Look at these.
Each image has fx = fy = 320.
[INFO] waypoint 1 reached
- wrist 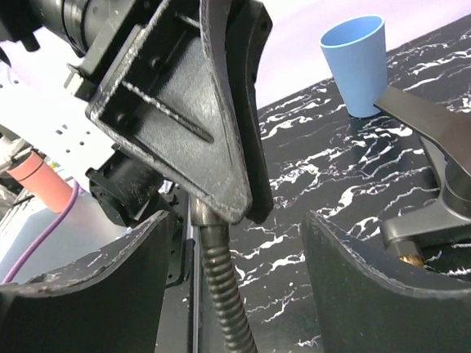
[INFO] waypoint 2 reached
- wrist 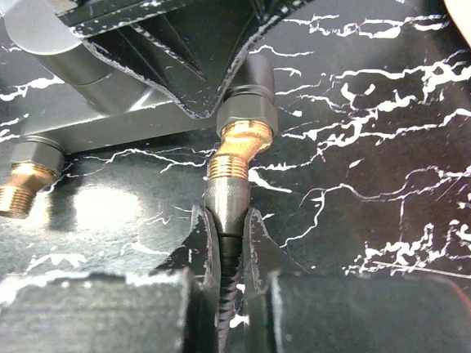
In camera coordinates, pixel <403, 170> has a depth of 25 centimetres.
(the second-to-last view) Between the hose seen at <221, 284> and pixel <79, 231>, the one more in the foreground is the hose seen at <221, 284>.
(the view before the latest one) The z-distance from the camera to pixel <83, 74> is 14 centimetres.
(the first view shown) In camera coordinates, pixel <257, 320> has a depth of 33 centimetres.
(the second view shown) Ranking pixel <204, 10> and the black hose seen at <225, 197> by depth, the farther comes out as the black hose seen at <225, 197>.
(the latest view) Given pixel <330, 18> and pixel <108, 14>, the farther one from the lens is pixel <330, 18>.
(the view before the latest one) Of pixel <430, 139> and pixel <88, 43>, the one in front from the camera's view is pixel <88, 43>.
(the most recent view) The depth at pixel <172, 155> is 24 centimetres.
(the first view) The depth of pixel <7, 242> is 72 centimetres.
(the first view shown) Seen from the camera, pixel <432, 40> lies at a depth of 56 centimetres.
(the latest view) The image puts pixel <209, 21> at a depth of 11 centimetres.
